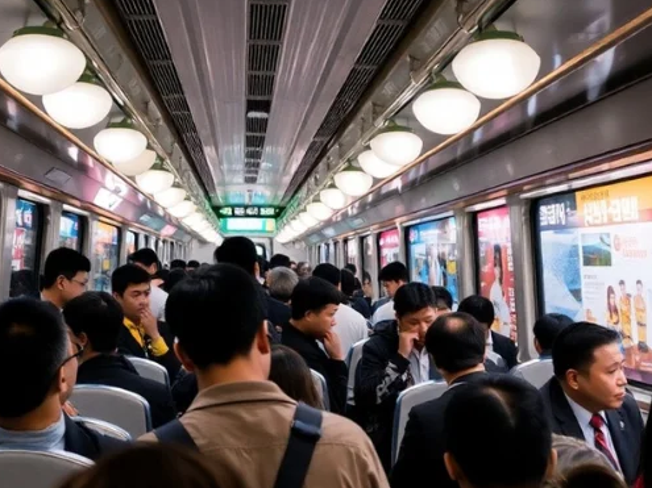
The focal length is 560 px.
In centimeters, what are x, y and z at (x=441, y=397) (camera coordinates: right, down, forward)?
(42, 56, 209)

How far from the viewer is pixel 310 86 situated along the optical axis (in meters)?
4.45

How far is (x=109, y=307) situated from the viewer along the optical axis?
2487mm

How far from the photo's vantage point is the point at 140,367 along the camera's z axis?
307cm

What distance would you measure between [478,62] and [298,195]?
30.7ft

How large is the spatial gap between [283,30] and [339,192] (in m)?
4.35

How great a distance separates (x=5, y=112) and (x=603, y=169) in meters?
4.16

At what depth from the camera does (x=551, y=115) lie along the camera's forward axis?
161 inches

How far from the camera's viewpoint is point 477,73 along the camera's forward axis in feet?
8.18

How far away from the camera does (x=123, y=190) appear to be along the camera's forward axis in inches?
307

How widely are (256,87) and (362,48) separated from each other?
4.33ft

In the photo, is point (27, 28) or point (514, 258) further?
point (514, 258)

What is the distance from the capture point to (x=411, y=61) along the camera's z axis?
361cm

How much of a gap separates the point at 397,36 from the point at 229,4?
122 cm

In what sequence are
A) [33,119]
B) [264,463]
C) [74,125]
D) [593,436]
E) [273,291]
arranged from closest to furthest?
[264,463] < [593,436] < [74,125] < [33,119] < [273,291]

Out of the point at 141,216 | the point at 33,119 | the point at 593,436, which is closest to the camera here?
the point at 593,436

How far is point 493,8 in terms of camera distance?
263 centimetres

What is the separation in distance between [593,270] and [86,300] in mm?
3719

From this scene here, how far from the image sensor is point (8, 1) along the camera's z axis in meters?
2.57

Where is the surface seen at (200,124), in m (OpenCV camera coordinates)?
(-1.32, -1.26, 5.80)

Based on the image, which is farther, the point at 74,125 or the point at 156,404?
the point at 74,125

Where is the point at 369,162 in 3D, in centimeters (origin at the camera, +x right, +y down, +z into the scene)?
(39, -74, 508)

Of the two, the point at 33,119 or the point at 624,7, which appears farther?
the point at 33,119
